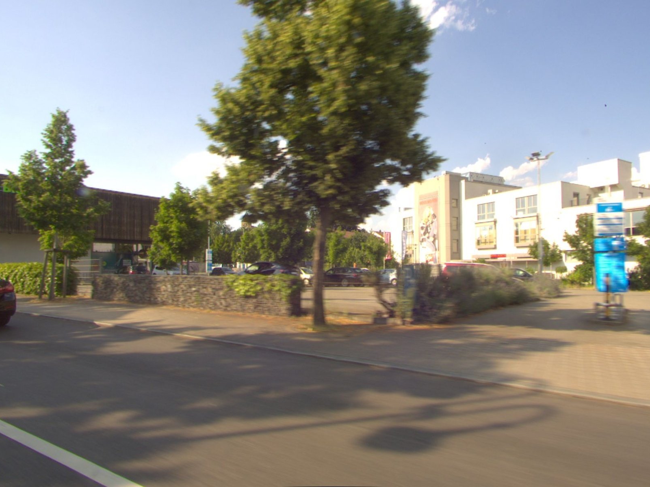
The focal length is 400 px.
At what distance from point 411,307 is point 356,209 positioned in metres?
2.53

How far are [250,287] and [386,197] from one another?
155 inches

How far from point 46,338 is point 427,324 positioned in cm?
732

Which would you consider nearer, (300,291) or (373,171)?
(373,171)

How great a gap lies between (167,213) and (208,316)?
47.2 ft

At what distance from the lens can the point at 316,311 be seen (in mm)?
7986

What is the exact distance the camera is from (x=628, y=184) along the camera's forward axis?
50953mm

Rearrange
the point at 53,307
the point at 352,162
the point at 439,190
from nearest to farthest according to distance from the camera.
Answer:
the point at 352,162 < the point at 53,307 < the point at 439,190

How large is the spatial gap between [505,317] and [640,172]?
213 feet

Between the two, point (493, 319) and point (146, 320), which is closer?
point (146, 320)

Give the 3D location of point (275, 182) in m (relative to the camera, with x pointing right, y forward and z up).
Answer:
(-1.17, 9.42, 1.39)

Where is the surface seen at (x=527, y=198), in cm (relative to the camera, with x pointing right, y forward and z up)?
(2737, 5370, 587)

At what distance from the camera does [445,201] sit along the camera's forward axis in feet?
208

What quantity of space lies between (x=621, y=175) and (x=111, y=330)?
60096 millimetres

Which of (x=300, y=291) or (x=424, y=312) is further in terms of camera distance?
(x=300, y=291)

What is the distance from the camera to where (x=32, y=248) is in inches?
1737

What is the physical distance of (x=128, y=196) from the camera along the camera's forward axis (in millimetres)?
48647

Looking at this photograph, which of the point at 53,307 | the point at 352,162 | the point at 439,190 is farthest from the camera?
the point at 439,190

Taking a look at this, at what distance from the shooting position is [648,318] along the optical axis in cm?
1089

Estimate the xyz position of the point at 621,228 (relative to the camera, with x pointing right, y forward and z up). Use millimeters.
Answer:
(9411, 12518, 451)

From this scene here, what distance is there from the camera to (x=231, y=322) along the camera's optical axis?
8671 mm

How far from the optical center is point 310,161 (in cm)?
760

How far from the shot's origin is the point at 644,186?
5776 centimetres
